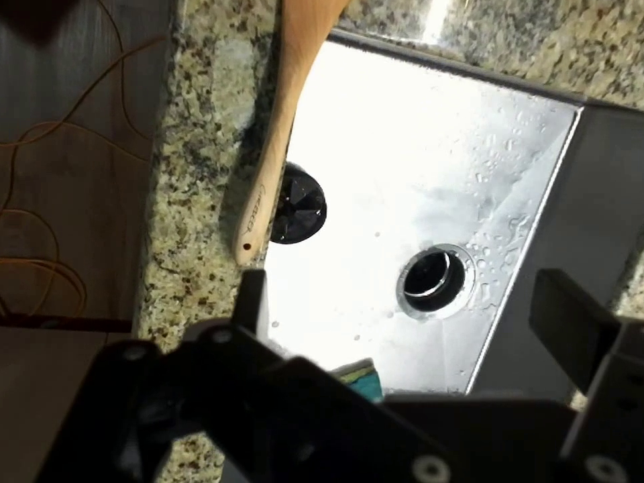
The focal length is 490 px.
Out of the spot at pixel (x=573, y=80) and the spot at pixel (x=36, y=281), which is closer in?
spot at pixel (x=573, y=80)
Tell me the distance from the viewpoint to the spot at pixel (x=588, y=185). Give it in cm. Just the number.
59.1
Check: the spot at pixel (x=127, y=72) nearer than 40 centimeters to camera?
No.
